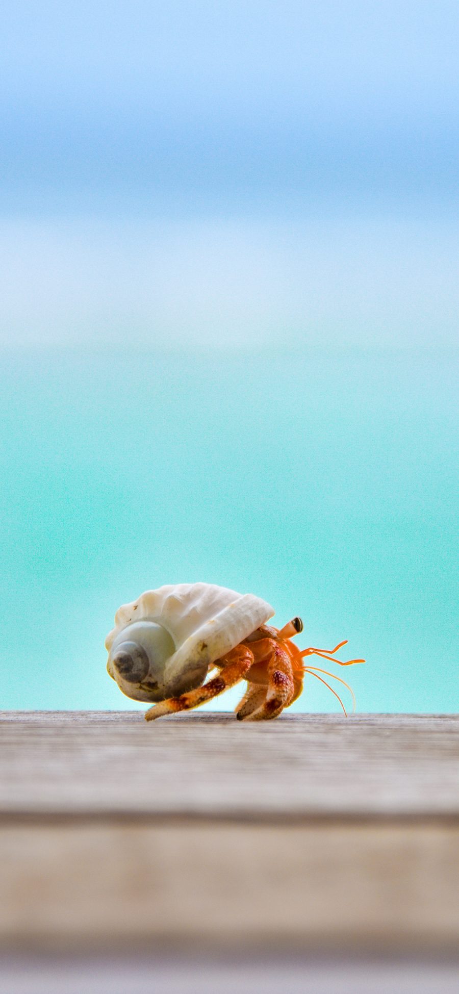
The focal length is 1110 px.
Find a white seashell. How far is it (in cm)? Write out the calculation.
Position in the image: (177, 637)
Edges: (109, 671), (258, 597)
Span in the image = sqrt((258 - 109)**2 + (671 - 597)**2) = 166 px
Real span ~ 2.8 cm
Distance from the camera = focal length * real span / span in the image = 1110 * 2.8 / 166 = 18.7 cm
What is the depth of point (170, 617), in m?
0.19
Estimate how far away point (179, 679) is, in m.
0.18
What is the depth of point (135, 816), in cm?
9.6
